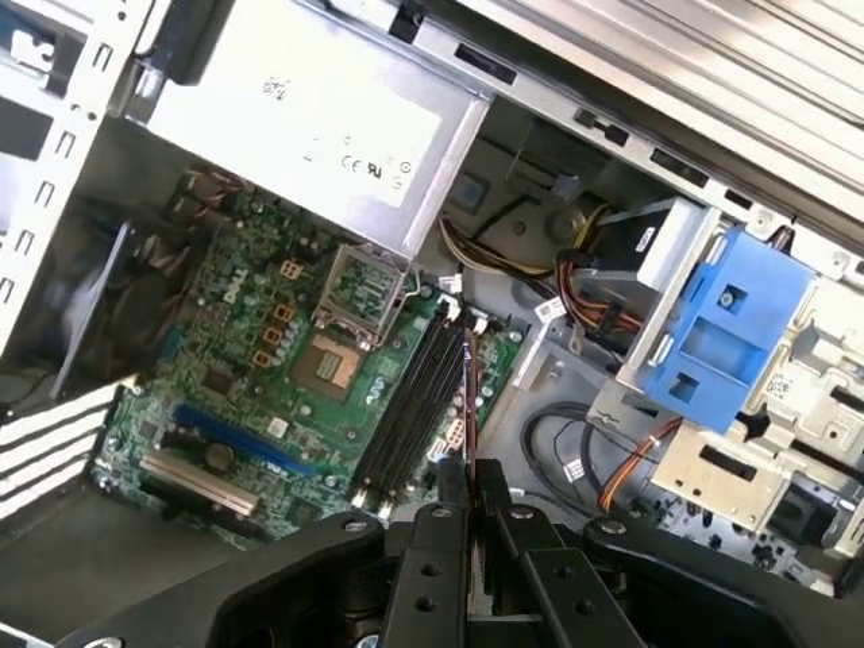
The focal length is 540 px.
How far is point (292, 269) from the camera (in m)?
0.37
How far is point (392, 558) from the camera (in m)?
0.11
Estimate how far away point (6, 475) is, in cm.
30.0
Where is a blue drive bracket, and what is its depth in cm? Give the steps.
Position in the image: (739, 300)
Endpoints: (679, 412), (768, 247)
Apparent size = √((768 − 679)² + (412 − 247)²) = 187 px
Actual size ≈ 8.0 cm
Depth = focal length × actual size / apparent size = 540 × 8.0 / 187 = 23.1 cm
